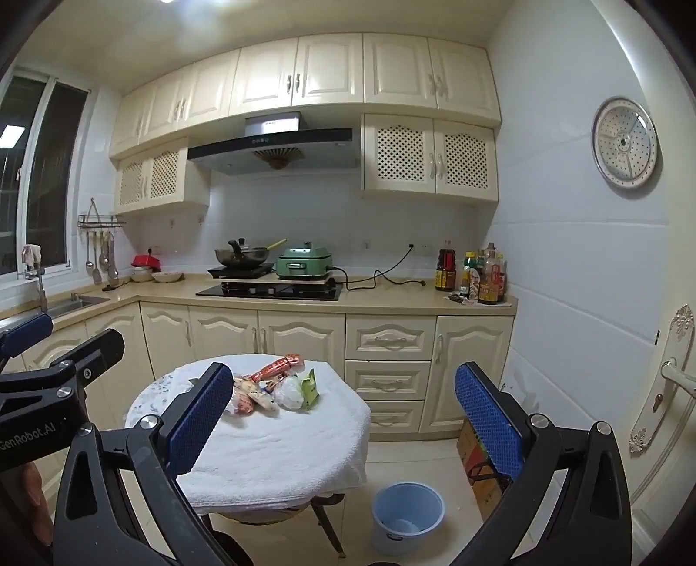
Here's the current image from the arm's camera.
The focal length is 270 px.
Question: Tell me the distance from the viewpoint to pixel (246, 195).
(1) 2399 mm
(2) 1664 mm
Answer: 2

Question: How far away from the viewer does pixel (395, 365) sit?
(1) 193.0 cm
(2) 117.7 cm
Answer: 2

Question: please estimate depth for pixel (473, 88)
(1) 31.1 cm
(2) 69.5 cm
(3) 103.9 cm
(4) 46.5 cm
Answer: 3

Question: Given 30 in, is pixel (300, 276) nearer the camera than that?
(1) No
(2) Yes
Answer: 1

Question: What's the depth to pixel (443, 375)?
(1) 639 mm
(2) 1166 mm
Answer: 2

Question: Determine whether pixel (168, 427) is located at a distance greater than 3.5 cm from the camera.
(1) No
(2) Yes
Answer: 2

